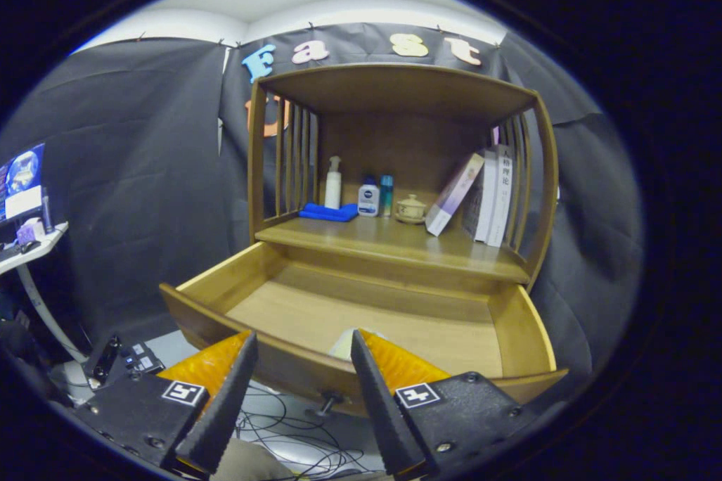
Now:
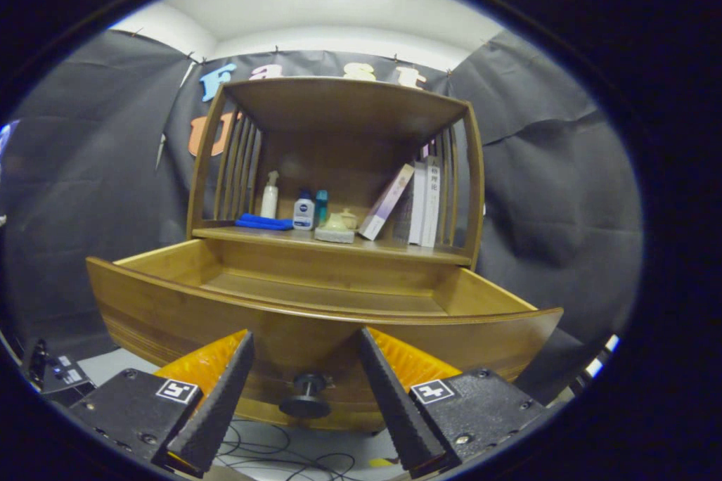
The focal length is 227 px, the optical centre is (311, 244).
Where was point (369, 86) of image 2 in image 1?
[421, 71]
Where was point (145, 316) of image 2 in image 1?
[210, 335]
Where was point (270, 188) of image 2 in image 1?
[332, 174]
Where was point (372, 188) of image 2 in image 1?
[441, 172]
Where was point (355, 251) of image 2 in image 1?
[413, 263]
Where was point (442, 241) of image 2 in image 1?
[509, 243]
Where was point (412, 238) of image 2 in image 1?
[479, 236]
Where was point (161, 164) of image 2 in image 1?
[223, 146]
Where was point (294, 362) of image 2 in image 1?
[321, 385]
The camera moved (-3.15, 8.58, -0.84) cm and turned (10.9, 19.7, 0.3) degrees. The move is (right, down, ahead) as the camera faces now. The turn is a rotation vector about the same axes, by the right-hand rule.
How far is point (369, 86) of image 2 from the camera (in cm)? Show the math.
Match in image 1: (421, 71)
Lens distortion: too large to triangulate
Estimated depth ≈ 34.2 cm
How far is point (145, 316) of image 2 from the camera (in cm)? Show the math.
Match in image 1: (210, 335)
Lens distortion: too large to triangulate
Estimated depth ≈ 15.7 cm
